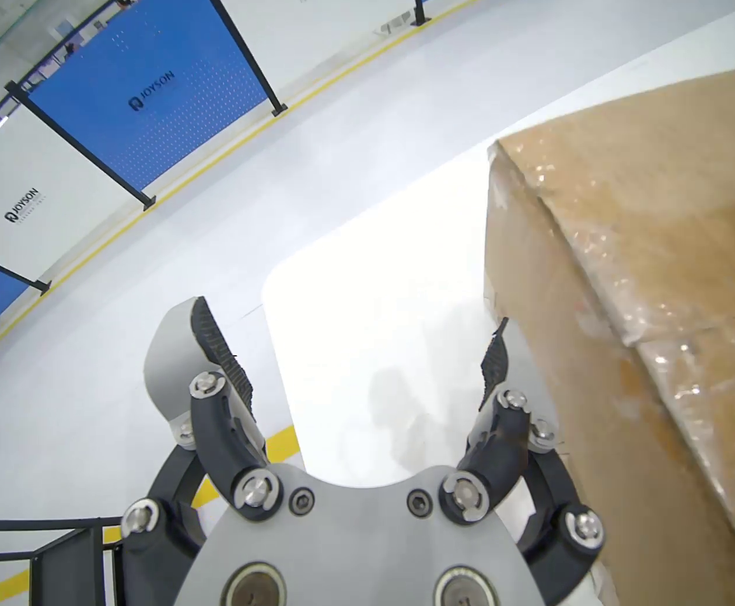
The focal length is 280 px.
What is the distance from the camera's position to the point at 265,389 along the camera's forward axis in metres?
1.11

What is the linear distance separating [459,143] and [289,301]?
1.44 meters

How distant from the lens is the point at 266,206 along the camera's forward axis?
66.37 inches

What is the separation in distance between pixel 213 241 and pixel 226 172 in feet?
2.38

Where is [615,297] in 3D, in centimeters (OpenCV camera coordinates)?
(8.4, -0.2, 9.4)

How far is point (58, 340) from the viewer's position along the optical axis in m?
1.80

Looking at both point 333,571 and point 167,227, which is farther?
point 167,227

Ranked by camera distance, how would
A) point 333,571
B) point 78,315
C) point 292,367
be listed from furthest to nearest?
point 78,315
point 292,367
point 333,571

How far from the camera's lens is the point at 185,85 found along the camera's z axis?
191.8cm

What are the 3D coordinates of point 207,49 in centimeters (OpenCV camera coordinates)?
(-112.4, -179.3, 183.5)

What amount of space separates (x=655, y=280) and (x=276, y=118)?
2.76 metres

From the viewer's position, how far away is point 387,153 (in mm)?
1549

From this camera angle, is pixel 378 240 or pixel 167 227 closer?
pixel 378 240

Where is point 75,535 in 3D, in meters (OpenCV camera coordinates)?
(-0.800, 0.638, 0.630)

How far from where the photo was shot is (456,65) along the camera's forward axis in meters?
1.77

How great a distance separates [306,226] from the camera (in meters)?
1.48

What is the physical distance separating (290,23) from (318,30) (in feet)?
0.72

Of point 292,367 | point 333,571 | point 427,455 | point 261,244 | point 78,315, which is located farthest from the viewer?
point 78,315

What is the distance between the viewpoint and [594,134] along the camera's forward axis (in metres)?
0.13

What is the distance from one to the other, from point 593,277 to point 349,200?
1477mm

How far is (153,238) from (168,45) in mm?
1324

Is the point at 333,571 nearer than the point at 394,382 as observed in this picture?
Yes

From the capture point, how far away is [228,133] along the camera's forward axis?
226.2 centimetres
